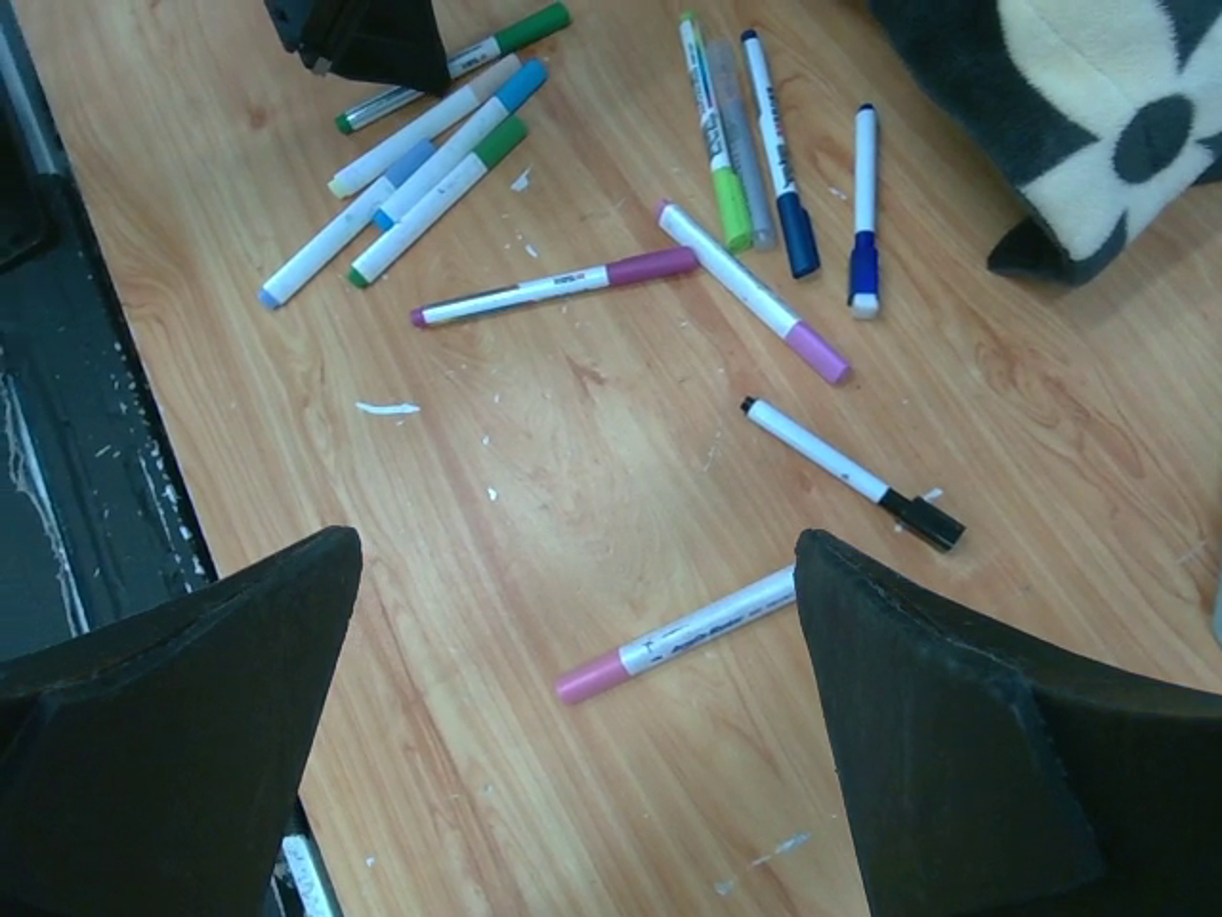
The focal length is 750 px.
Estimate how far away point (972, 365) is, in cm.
32.4
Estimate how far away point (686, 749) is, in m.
0.303
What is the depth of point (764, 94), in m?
0.366
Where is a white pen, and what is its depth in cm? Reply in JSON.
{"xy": [919, 514], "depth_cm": 29.9}
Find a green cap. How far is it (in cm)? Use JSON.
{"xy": [493, 148], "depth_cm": 38.8}
